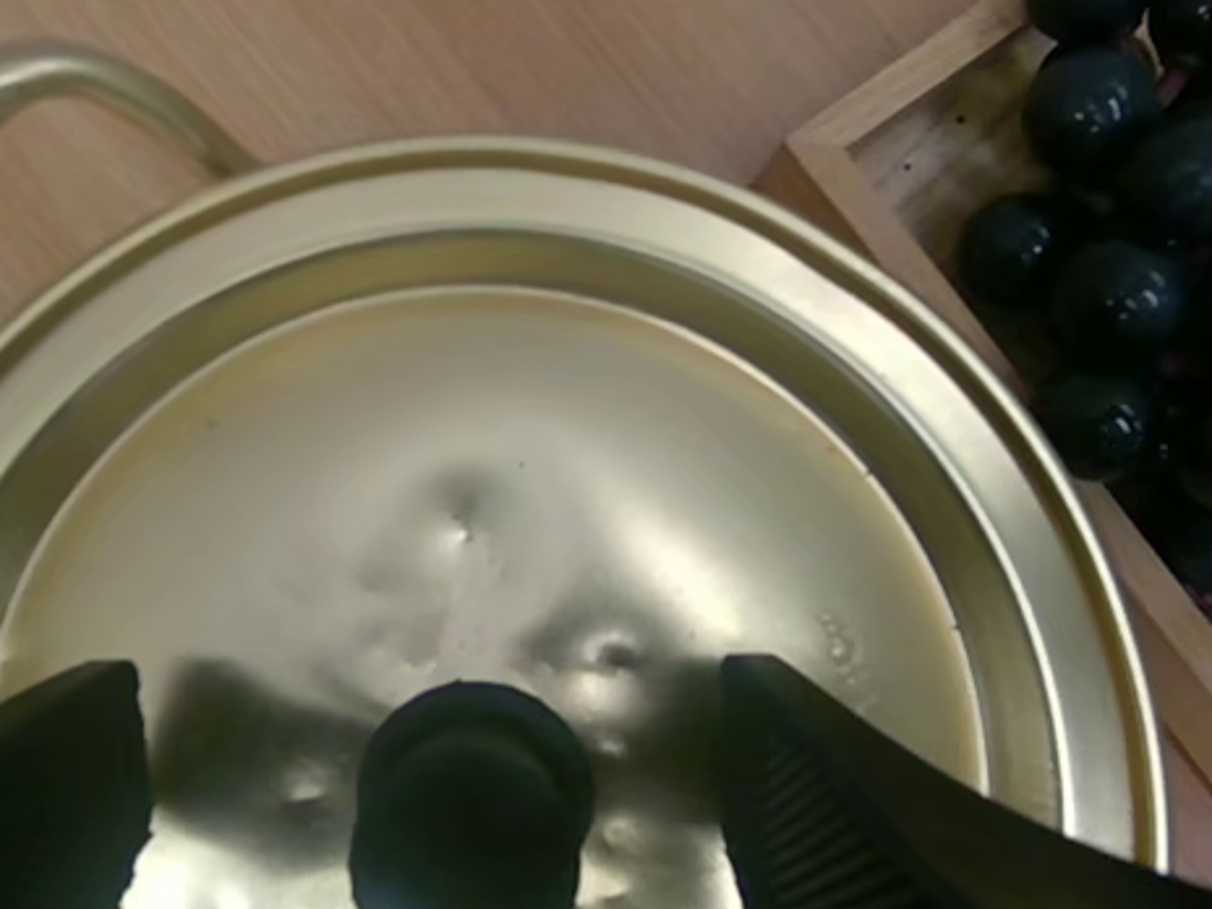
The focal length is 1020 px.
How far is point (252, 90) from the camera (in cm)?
21.2
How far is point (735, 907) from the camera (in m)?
0.126
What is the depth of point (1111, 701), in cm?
12.8
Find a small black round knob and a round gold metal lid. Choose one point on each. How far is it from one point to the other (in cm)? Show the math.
Small black round knob: pixel (476, 787), depth ≈ 10.1 cm
Round gold metal lid: pixel (557, 421), depth ≈ 13.5 cm
Gap across the image ≈ 3.8 cm
Depth gap = 13.5 − 10.1 = 3.4 cm
Total distance = √(gap across the image² + depth gap²) = √(3.8² + 3.4²) = 5.1 cm
